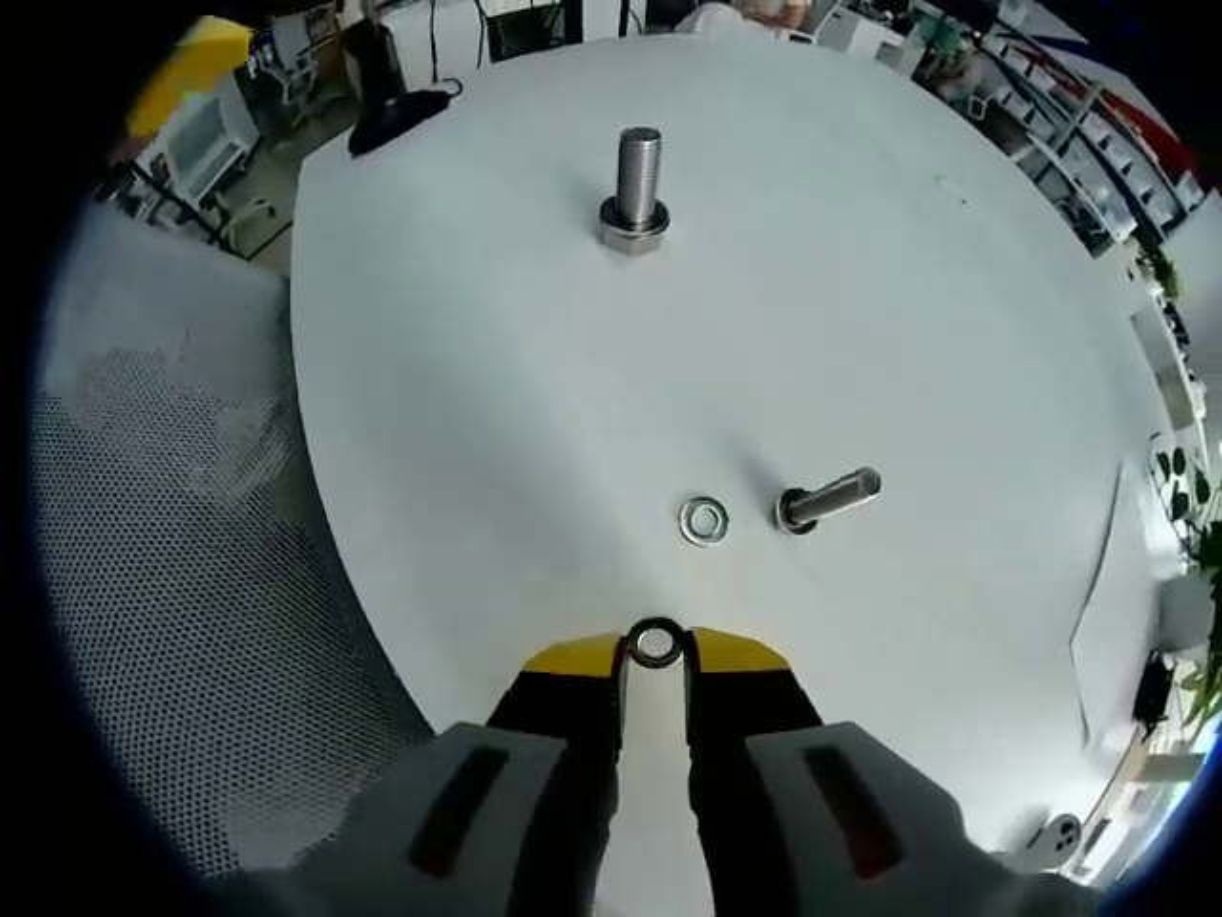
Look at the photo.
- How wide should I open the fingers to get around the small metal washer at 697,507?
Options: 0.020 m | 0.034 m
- 0.020 m
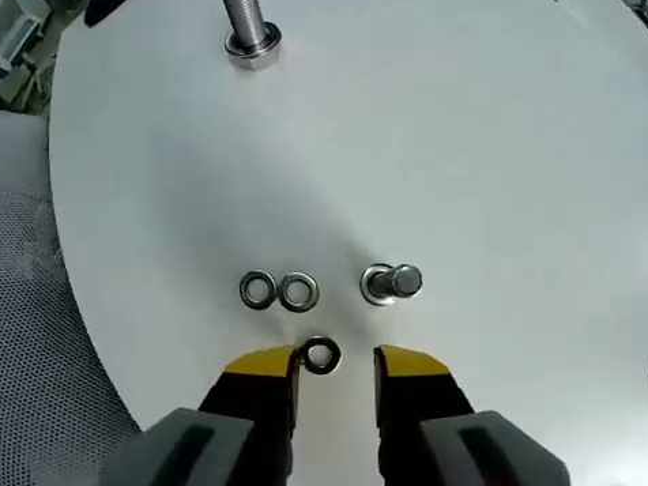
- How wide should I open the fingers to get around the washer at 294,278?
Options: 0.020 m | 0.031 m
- 0.020 m
